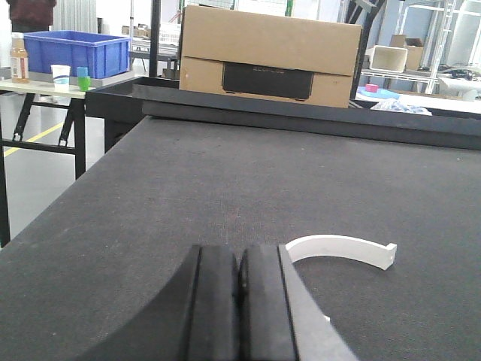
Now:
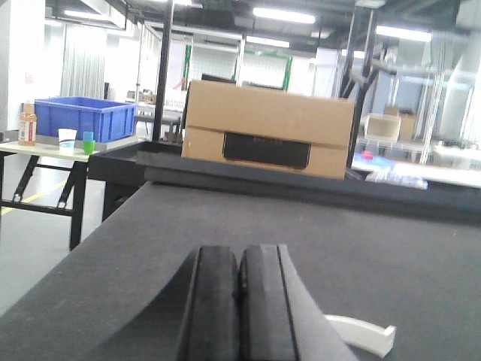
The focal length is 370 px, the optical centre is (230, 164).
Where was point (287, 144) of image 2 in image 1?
[289, 72]
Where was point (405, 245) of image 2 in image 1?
[408, 171]
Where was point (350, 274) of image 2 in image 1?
[352, 199]
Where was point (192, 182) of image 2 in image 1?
[191, 115]
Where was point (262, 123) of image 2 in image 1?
[263, 51]
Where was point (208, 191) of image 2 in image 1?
[208, 124]
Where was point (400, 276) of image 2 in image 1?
[402, 199]
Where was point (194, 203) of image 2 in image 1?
[194, 136]
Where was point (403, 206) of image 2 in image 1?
[407, 133]
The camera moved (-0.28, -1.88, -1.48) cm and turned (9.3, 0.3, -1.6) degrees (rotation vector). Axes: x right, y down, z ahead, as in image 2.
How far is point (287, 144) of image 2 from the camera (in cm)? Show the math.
Same point in image 1: (289, 72)
Lens distortion: small
Corrected for the turn = (289, 72) rotated by (-9.3, -0.3, 1.6) degrees = (287, 135)
Disparity in y = 135 - 144 = -9 px, too small to triangulate
Depth by eye ≈ 98.9 cm
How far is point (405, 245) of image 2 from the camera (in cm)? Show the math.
Same point in image 1: (408, 171)
Lens distortion: small
Corrected for the turn = (408, 171) rotated by (-9.3, -0.3, 1.6) degrees = (408, 237)
Disparity in y = 237 - 245 = -8 px, too small to triangulate
Depth by eye ≈ 75.0 cm
